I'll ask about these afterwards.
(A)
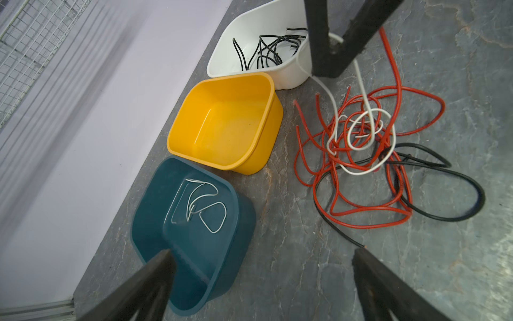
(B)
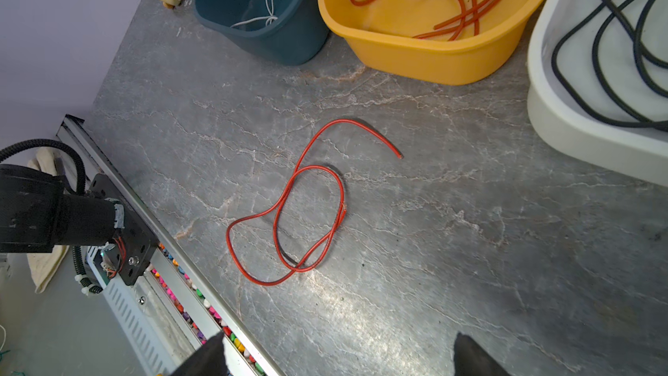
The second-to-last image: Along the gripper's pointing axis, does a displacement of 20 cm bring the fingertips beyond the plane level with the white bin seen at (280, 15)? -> no
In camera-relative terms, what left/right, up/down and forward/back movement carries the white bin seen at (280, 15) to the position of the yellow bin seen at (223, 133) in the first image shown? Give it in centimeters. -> 12.2 cm left / 22.5 cm down / 2.2 cm forward
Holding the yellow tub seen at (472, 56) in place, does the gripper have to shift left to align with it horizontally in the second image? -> no
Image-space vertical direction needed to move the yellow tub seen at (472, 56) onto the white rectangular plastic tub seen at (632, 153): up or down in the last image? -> down
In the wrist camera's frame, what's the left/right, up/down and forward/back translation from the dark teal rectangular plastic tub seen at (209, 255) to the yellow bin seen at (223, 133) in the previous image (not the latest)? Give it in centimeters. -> 0.4 cm right / 20.3 cm up / 9.6 cm forward
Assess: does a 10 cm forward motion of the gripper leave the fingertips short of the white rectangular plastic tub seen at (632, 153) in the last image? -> no
